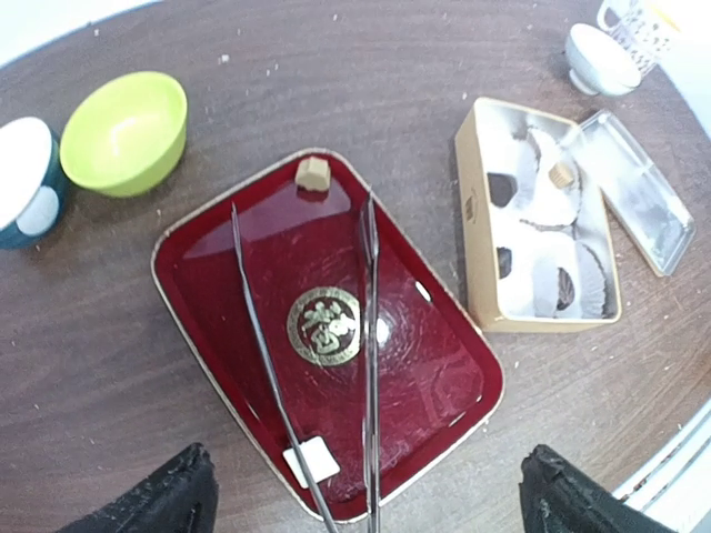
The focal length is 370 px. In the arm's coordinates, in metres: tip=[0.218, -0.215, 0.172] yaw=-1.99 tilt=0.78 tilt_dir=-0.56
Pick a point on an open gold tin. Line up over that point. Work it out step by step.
Open gold tin: at (473, 239)
Going straight down, the gripper lands at: (336, 432)
Offset right in the image ≈ 0.098 m
Offset up in the image ≈ 0.140 m
Image right, in the arm's axes = (cos(yaw), sin(yaw)) = (cos(-1.99), sin(-1.99)) = (-0.407, -0.913)
Image up, in the arm's axes = (-sin(yaw), cos(yaw)) = (0.913, -0.407)
Move = offset right · image right + offset up · image up = 0.098 · (-0.407, -0.913) + 0.140 · (0.913, -0.407) = (0.088, -0.146) m
Goal = tip + move = (0.218, -0.215) + (0.088, -0.146) = (0.306, -0.361) m
Distance to move = √(0.088² + (-0.146)²) = 0.170 m
Lined up before moving (within 0.02 m)? 0.170 ≥ 0.02, so no
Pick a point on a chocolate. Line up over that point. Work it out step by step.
Chocolate: at (501, 190)
Going straight down, the gripper lands at: (336, 432)
Offset right in the image ≈ 0.130 m
Offset up in the image ≈ 0.189 m
Image right, in the arm's axes = (cos(yaw), sin(yaw)) = (cos(-1.99), sin(-1.99)) = (-0.407, -0.913)
Image up, in the arm's axes = (-sin(yaw), cos(yaw)) = (0.913, -0.407)
Move = offset right · image right + offset up · image up = 0.130 · (-0.407, -0.913) + 0.189 · (0.913, -0.407) = (0.120, -0.196) m
Goal = tip + move = (0.218, -0.215) + (0.120, -0.196) = (0.338, -0.411) m
Distance to move = √(0.120² + (-0.196)²) = 0.230 m
Lined up before moving (within 0.02 m)? 0.230 ≥ 0.02, so no
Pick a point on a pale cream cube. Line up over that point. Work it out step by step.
Pale cream cube: at (313, 461)
Going straight down, the gripper lands at: (336, 432)
Offset right in the image ≈ -0.015 m
Offset up in the image ≈ -0.018 m
Image right, in the arm's axes = (cos(yaw), sin(yaw)) = (cos(-1.99), sin(-1.99)) = (-0.407, -0.913)
Image up, in the arm's axes = (-sin(yaw), cos(yaw)) = (0.913, -0.407)
Move = offset right · image right + offset up · image up = -0.015 · (-0.407, -0.913) + (-0.018) · (0.913, -0.407) = (-0.010, 0.021) m
Goal = tip + move = (0.218, -0.215) + (-0.010, 0.021) = (0.208, -0.194) m
Distance to move = √((-0.010)² + 0.021²) = 0.023 m
Lined up before moving (within 0.02 m)? 0.023 ≥ 0.02, so no
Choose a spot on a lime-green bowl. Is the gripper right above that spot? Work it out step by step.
Lime-green bowl: at (122, 131)
Going straight down, the gripper lands at: (336, 432)
Offset right in the image ≈ -0.206 m
Offset up in the image ≈ 0.231 m
Image right, in the arm's axes = (cos(yaw), sin(yaw)) = (cos(-1.99), sin(-1.99)) = (-0.407, -0.913)
Image up, in the arm's axes = (-sin(yaw), cos(yaw)) = (0.913, -0.407)
Move = offset right · image right + offset up · image up = -0.206 · (-0.407, -0.913) + 0.231 · (0.913, -0.407) = (0.295, 0.094) m
Goal = tip + move = (0.218, -0.215) + (0.295, 0.094) = (0.513, -0.121) m
Distance to move = √(0.295² + 0.094²) = 0.310 m
Lined up (within 0.02 m)? 0.310 ≥ 0.02, so no
